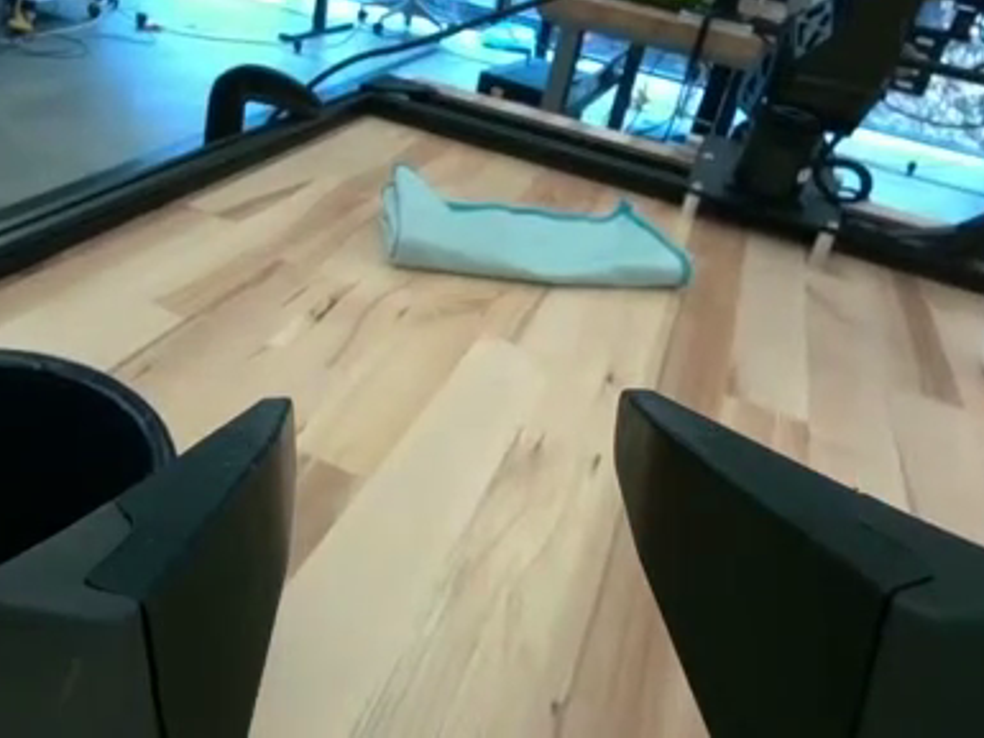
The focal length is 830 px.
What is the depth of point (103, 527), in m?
0.07
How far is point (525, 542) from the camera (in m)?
0.33
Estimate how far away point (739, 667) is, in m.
0.08
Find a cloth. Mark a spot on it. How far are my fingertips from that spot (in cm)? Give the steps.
Where the fingertips would meet: pixel (453, 431), depth ~ 11.0 cm
Cloth: pixel (474, 238), depth ~ 54.1 cm
Forward = object depth - fingertip depth = 54.1 - 11.0 = 43.1 cm
Right of the fingertips ~ 5.4 cm
Down from the fingertips ~ -5.0 cm
Total distance = sqrt(forward**2 + right**2 + down**2) = sqrt(43.1**2 + 5.4**2 + (-5.0)**2) = 43.7 cm
